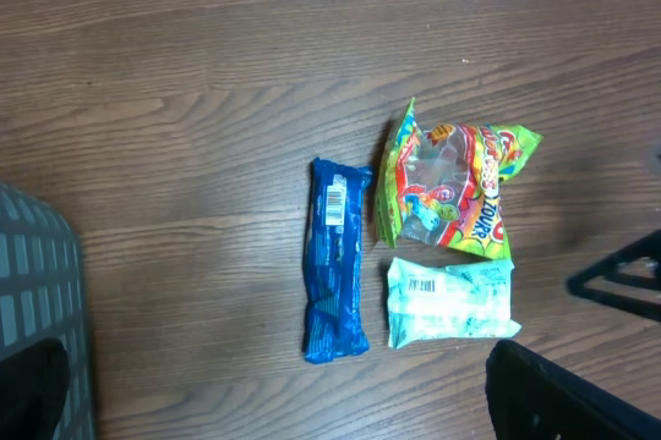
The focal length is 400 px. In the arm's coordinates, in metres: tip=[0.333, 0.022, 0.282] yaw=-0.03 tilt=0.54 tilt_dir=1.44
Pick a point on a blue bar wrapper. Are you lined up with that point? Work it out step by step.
Blue bar wrapper: at (337, 340)
Going straight down, the gripper lands at: (252, 281)
Error right in the picture ≈ 0.076 m
Error up in the picture ≈ -0.051 m
Picture right, in the arm's axes = (cos(yaw), sin(yaw)) = (cos(-0.03), sin(-0.03)) = (1.000, -0.030)
Picture up, in the arm's axes = (-sin(yaw), cos(yaw)) = (0.030, 1.000)
Move = error right × picture right + error up × picture up = 0.076 × (1.000, -0.030) + (-0.051) × (0.030, 1.000) = (0.074, -0.053) m
Goal = tip + move = (0.333, 0.022) + (0.074, -0.053) = (0.407, -0.031) m
Length of the move = √(0.074² + (-0.053)²) = 0.091 m
Lined up (within 0.02 m)? 0.091 ≥ 0.02, so no
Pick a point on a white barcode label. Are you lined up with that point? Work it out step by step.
White barcode label: at (337, 191)
Going straight down, the gripper lands at: (252, 281)
Error right in the picture ≈ 0.077 m
Error up in the picture ≈ 0.083 m
Picture right, in the arm's axes = (cos(yaw), sin(yaw)) = (cos(-0.03), sin(-0.03)) = (1.000, -0.030)
Picture up, in the arm's axes = (-sin(yaw), cos(yaw)) = (0.030, 1.000)
Move = error right × picture right + error up × picture up = 0.077 × (1.000, -0.030) + 0.083 × (0.030, 1.000) = (0.079, 0.081) m
Goal = tip + move = (0.333, 0.022) + (0.079, 0.081) = (0.412, 0.103) m
Length of the move = √(0.079² + 0.081²) = 0.113 m
Lined up (within 0.02 m)? 0.113 ≥ 0.02, so no
